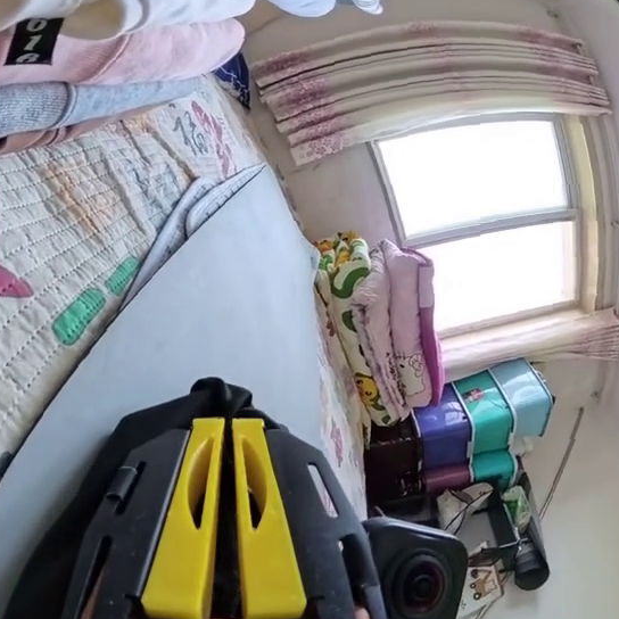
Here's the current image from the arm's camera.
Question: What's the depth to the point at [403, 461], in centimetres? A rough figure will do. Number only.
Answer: 215

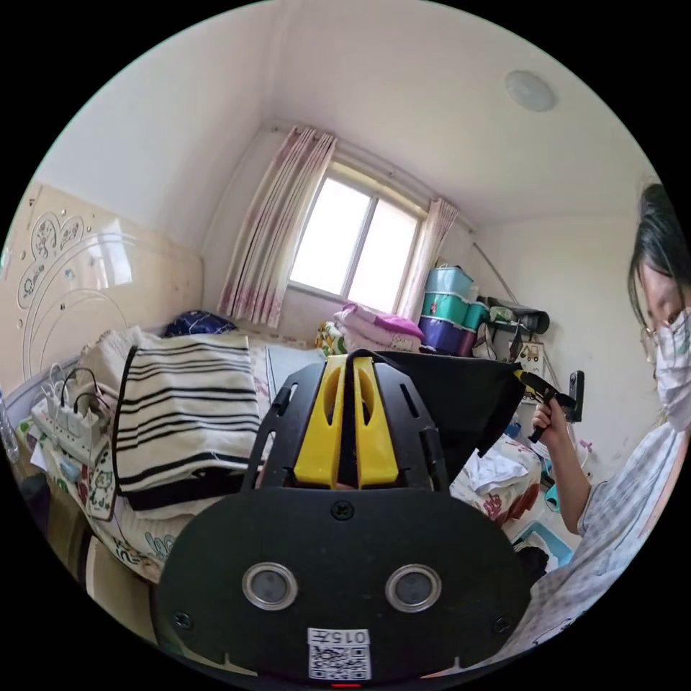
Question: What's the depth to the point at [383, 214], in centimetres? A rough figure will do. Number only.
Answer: 252

